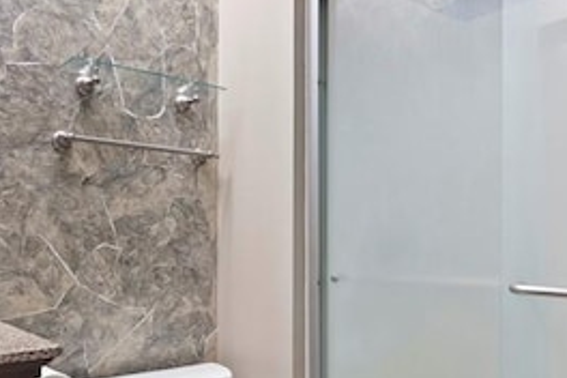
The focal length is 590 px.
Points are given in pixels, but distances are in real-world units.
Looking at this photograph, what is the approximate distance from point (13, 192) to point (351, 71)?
1.00 metres

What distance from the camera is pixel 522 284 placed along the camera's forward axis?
1.35 m

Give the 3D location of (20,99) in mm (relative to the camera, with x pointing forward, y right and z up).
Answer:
(1582, -711, 232)

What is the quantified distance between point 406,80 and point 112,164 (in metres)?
0.86

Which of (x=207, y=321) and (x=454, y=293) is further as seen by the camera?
(x=207, y=321)

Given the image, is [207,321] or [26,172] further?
[207,321]

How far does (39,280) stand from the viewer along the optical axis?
156 centimetres

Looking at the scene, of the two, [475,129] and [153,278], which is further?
[153,278]

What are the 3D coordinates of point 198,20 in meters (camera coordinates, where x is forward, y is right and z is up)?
(2.02, -0.29, 0.54)

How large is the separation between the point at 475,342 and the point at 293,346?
1.72ft

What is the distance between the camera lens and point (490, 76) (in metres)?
1.47

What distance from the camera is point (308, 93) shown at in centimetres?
182

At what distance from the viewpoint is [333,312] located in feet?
5.76

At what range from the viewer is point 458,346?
1.46m

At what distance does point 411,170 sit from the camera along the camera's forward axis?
1.61m

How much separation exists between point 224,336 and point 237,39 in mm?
971

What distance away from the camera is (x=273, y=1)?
6.18ft

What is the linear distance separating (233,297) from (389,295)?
1.78ft

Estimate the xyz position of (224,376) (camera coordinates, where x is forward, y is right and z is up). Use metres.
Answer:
(1.65, -0.17, -0.55)

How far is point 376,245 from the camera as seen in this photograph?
1668 millimetres

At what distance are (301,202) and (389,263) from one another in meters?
0.32
